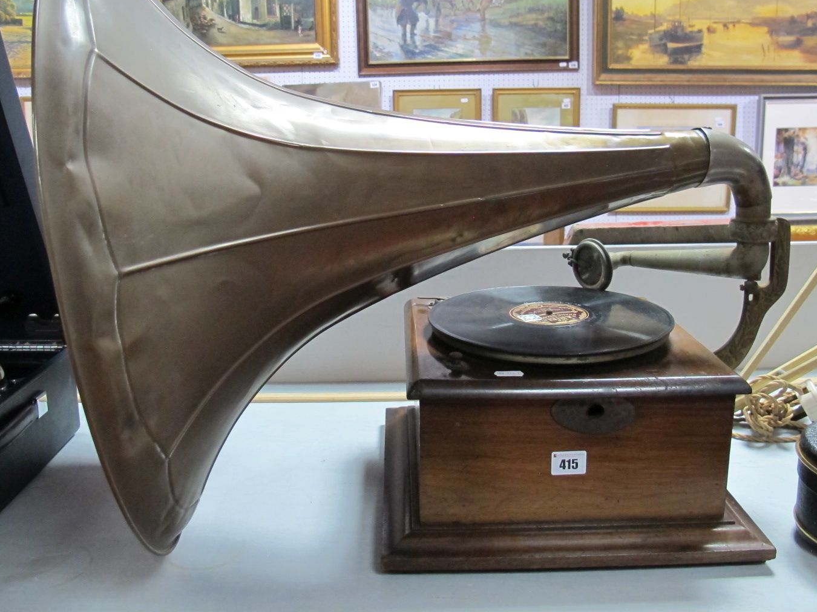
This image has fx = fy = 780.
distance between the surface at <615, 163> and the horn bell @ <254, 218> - 40 centimetres
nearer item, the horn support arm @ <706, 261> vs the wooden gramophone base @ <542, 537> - The wooden gramophone base
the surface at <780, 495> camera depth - 96 centimetres
